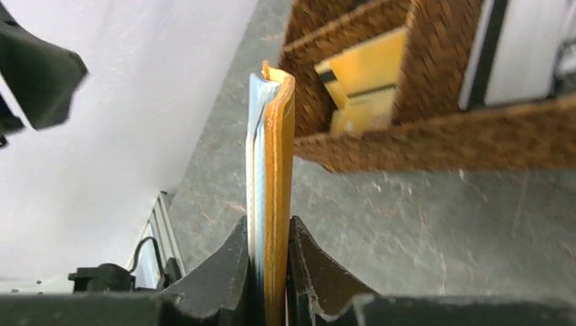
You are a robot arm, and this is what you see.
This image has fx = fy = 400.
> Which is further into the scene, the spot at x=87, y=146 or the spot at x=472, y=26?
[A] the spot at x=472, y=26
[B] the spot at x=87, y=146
[B]
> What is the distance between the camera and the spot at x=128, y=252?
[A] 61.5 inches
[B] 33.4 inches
[B]
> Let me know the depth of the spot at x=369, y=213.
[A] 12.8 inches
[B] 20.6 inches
[A]
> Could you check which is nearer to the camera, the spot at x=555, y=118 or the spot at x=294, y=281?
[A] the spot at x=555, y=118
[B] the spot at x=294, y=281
[B]
